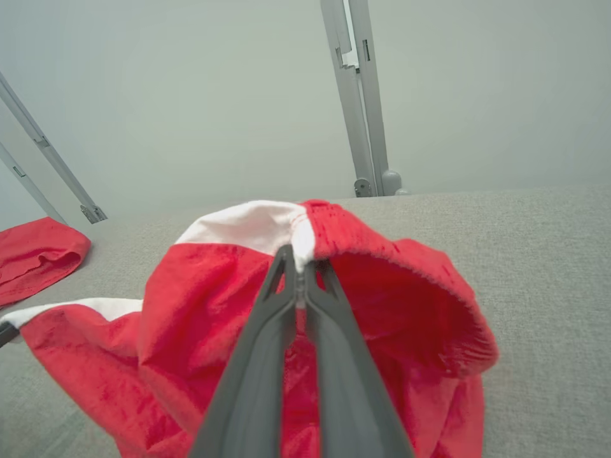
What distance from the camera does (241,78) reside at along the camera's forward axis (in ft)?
2.11

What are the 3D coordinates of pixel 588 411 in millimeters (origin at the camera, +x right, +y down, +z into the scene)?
(149, 96, 166)

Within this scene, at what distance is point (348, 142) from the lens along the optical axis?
66.5 centimetres

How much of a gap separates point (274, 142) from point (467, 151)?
0.40m

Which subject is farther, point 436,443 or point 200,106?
point 200,106

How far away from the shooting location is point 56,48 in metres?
0.73

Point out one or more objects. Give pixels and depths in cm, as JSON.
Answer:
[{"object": "wall", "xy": [518, 95], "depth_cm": 53.1}, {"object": "metal post", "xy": [354, 97], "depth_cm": 61.0}]

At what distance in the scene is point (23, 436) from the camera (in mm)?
243

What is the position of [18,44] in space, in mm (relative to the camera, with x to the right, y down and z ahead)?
(-758, -489, 753)

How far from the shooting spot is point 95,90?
0.78 metres

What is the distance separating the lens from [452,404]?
162mm

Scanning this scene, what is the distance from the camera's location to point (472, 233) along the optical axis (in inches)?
11.69

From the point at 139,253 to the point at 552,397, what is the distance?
0.45 m

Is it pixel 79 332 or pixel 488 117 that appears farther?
pixel 488 117

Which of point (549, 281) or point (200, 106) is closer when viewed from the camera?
point (549, 281)

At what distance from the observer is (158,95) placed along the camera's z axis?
72.9 centimetres

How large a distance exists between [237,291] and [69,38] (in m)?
0.92

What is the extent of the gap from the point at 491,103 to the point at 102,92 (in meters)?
0.88
